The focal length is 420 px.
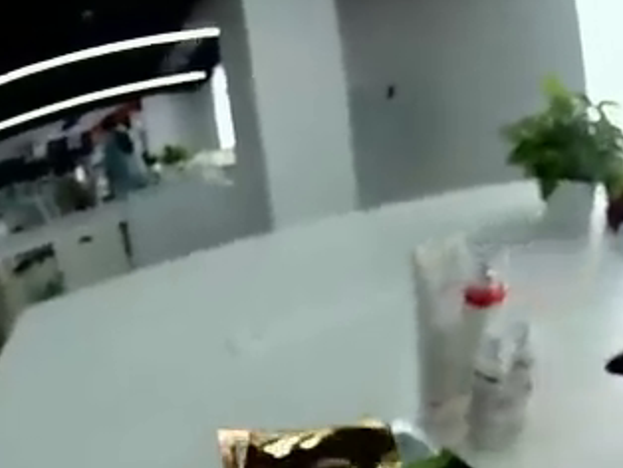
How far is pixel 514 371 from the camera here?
310 mm

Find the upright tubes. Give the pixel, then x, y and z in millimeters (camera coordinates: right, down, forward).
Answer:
[457,357], at (129, 105, 343)

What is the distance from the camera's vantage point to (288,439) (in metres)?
0.123

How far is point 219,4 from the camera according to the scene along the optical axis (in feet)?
9.072

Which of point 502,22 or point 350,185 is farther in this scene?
point 350,185

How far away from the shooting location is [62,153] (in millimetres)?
4226

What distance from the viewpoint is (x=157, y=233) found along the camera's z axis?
132.0 centimetres

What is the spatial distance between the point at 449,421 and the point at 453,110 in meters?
2.830

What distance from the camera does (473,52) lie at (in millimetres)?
2535

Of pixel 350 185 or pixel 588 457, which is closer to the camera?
pixel 588 457

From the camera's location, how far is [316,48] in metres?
2.754

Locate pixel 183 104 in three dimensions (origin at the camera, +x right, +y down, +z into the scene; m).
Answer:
(-1.827, -1.949, 5.763)

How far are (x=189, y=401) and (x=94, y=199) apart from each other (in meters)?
3.981

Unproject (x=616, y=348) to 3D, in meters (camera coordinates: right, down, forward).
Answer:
(0.401, 0.129, 0.431)

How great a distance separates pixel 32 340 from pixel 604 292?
108.8 cm

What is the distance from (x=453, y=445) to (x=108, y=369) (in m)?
0.495

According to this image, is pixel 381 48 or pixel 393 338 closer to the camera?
pixel 393 338

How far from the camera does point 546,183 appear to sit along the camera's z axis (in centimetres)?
89.4
